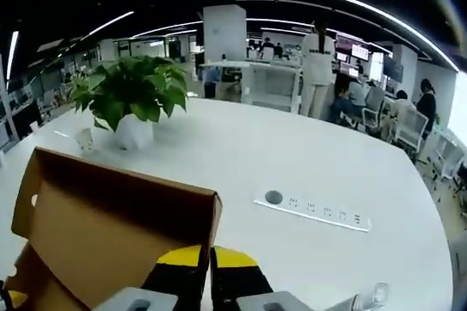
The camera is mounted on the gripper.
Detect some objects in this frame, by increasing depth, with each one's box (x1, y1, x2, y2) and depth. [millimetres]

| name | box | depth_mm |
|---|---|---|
| white power strip | [254, 191, 371, 232] | 365 |
| green potted plant | [70, 56, 187, 149] | 419 |
| white cup | [75, 128, 93, 153] | 525 |
| white office chair | [261, 47, 274, 61] | 4231 |

